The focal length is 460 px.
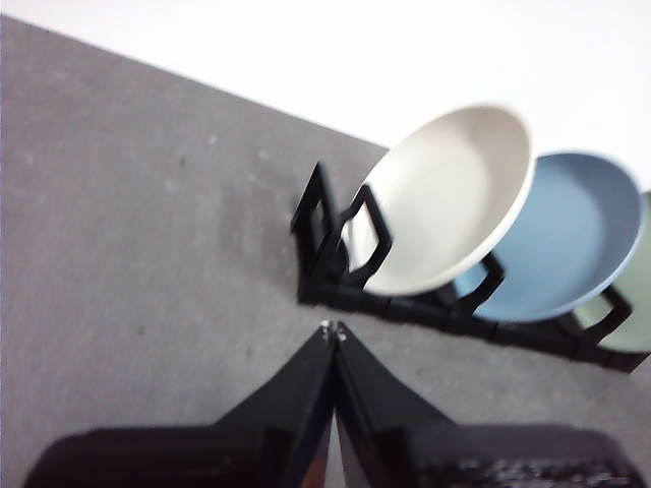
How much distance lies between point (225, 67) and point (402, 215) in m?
0.425

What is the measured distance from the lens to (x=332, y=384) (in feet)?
0.370

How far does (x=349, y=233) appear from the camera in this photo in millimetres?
471

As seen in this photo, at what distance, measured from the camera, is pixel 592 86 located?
84.7 cm

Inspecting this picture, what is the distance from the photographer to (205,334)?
1.059ft

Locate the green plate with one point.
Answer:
[639,282]

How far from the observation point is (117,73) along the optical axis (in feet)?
2.047

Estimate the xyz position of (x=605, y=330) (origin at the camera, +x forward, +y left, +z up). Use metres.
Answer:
(0.491, -0.288, -0.091)

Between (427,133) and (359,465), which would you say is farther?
(427,133)

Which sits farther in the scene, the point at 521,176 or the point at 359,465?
the point at 521,176

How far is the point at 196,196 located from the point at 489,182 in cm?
27.9

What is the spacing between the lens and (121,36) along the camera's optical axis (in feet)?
2.212

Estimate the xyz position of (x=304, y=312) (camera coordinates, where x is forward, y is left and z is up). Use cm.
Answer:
(38.5, 2.4, -5.7)

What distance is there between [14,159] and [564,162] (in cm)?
52.5

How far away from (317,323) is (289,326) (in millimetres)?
28

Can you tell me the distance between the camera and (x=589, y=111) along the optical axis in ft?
2.877

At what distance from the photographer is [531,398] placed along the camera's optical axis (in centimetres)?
41.8

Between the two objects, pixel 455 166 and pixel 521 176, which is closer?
pixel 521 176
